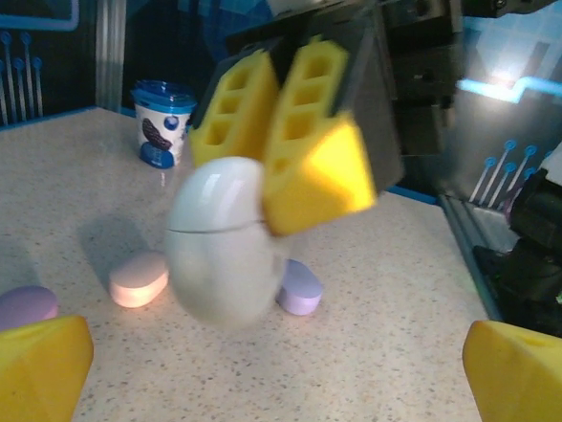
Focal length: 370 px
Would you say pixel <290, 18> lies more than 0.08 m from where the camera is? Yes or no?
yes
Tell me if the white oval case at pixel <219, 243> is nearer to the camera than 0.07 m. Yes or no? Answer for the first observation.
no
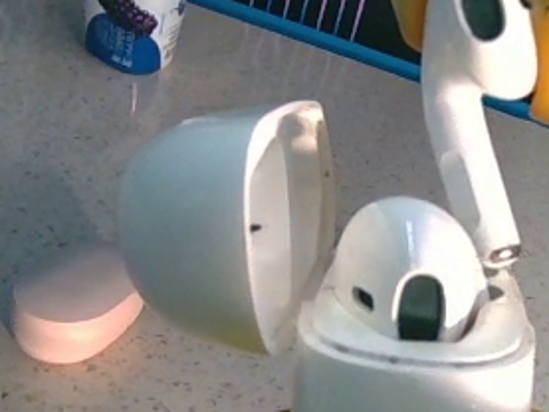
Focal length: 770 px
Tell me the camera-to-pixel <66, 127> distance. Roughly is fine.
about 0.48 m
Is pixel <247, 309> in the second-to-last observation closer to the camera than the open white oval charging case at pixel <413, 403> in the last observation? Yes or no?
no
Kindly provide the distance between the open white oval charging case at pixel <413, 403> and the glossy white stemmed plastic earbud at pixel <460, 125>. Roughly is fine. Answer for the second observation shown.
about 0.03 m
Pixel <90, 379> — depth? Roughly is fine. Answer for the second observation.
about 0.31 m
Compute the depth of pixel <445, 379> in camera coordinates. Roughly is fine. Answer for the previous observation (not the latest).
about 0.31 m
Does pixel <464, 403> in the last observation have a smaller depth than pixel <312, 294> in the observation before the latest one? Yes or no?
yes
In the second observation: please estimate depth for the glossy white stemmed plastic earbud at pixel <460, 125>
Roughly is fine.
about 0.07 m
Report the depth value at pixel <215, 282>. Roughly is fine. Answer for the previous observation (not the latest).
about 0.09 m
